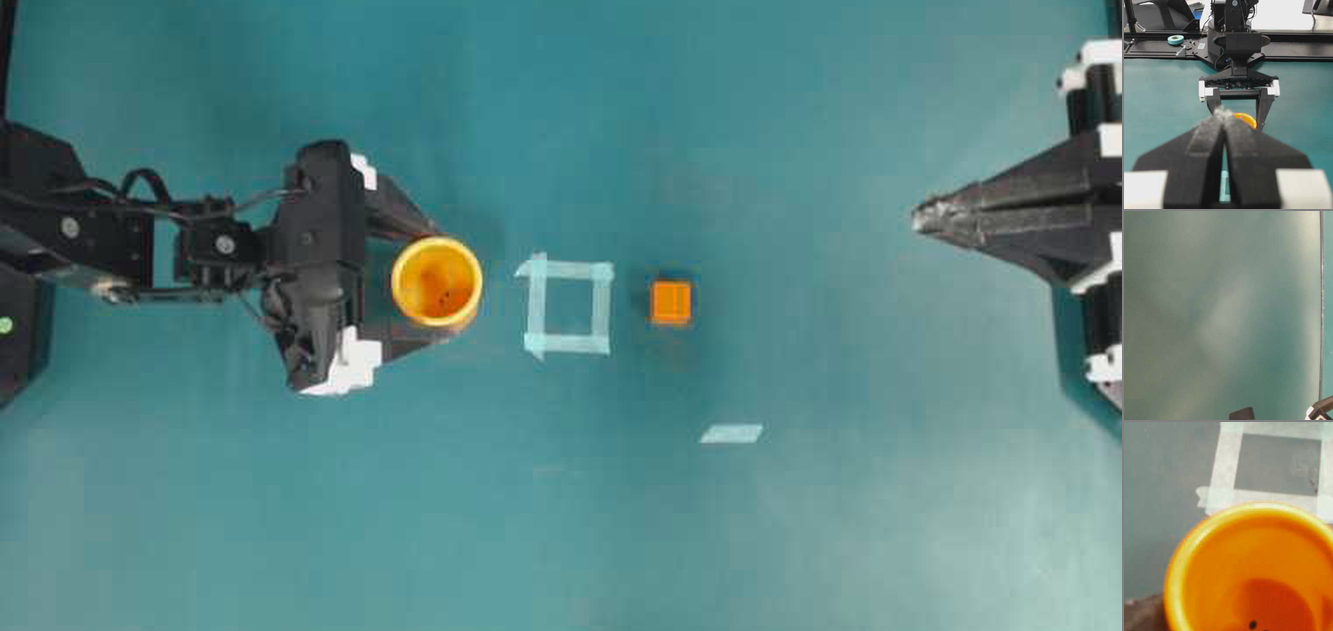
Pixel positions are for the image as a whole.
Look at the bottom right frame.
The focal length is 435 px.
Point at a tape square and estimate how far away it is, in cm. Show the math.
Position in the image: (1277, 469)
Endpoints: (1239, 461), (1319, 468)
Size in the image = √((1319 - 1239)² + (468 - 461)²) = 80 px
Actual size ≈ 3.8 cm
Depth = focal length · actual size / size in the image = 435 · 3.8 / 80 = 20.7 cm
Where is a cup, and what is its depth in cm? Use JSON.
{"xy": [1261, 596], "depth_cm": 15.9}
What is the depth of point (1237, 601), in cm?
15.9
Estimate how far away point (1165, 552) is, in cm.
18.7
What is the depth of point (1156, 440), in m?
0.21
